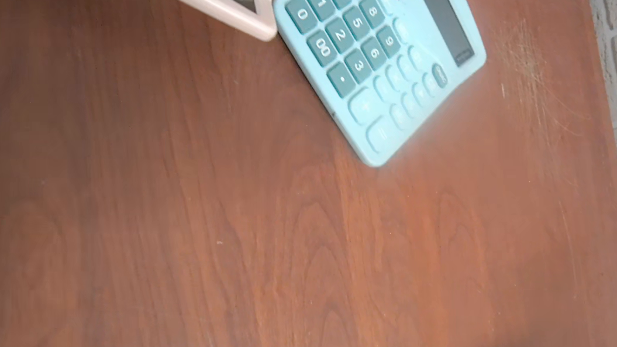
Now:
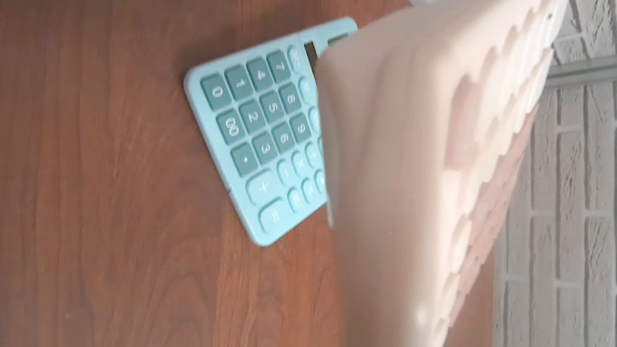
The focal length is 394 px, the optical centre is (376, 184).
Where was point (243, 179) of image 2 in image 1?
[344, 100]
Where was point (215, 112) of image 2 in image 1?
[304, 35]
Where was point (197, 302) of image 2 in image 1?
[327, 227]
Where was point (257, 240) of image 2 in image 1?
[370, 162]
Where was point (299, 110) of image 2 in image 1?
[383, 23]
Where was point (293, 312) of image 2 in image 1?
[419, 236]
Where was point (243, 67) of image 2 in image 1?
out of view
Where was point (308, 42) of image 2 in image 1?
out of view
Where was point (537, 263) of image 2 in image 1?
out of view
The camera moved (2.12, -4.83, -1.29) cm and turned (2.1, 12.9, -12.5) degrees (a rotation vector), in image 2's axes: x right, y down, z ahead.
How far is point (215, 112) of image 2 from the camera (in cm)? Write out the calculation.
Match in image 1: (304, 35)
Lens distortion: small, but non-square pixels can throw off triangulation
Depth ~ 24.6 cm
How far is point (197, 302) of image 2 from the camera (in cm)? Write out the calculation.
Match in image 1: (327, 227)
Lens distortion: small, but non-square pixels can throw off triangulation
Depth ~ 24.8 cm
